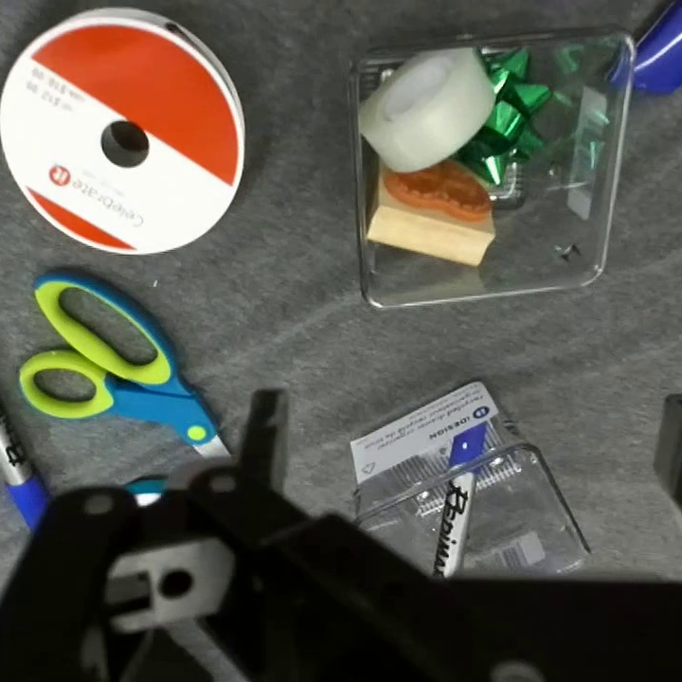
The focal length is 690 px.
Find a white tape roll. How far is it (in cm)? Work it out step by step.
Location: (429, 106)
Edge pixels: (375, 151), (483, 64)
Apparent size = sqrt((483 - 375)**2 + (151 - 64)**2) = 139 px
Real size ~ 5.3 cm
Distance from the camera = focal length * real size / apparent size = 690 * 5.3 / 139 = 26.3 cm
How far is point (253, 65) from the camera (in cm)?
30.7
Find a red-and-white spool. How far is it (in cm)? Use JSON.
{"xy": [175, 200], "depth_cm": 30.9}
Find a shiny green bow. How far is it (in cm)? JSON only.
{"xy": [508, 124], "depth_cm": 30.3}
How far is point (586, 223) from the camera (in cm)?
29.2
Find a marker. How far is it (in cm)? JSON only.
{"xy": [458, 508], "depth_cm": 39.8}
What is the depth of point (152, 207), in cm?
31.0
